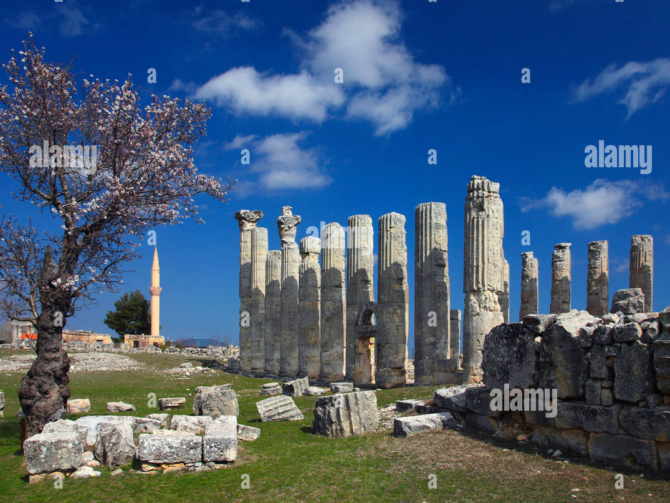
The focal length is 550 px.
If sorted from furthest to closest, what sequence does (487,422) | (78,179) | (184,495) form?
(78,179) > (487,422) > (184,495)

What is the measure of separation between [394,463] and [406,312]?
1466 cm

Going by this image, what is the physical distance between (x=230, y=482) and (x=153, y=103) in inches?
352

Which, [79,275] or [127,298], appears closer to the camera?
[79,275]

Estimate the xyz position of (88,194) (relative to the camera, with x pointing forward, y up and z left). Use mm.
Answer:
(12508, 1292, 5600)

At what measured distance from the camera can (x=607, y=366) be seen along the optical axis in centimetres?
834

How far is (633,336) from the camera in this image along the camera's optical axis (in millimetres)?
8060

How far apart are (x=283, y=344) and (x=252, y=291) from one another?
591 cm

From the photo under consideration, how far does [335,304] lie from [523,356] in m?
18.6

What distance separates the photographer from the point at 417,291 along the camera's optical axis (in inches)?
862

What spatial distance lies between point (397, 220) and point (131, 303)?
48266mm

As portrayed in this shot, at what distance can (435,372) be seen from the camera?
20805 millimetres

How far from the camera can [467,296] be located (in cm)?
1841

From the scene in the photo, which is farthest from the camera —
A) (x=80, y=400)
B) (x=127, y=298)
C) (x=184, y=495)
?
(x=127, y=298)

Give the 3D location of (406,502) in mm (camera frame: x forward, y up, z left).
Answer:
(6952, -3245, -919)

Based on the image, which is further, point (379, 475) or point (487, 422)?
point (487, 422)

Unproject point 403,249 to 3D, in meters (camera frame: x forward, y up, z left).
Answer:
(23.99, 0.06, -3.02)

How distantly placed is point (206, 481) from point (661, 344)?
22.8 ft

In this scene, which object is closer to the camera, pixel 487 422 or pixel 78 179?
pixel 487 422

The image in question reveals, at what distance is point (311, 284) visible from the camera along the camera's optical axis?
30455 mm

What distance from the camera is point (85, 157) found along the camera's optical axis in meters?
12.5

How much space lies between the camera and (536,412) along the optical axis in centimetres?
929

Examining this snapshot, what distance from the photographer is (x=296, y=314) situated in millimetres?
32640
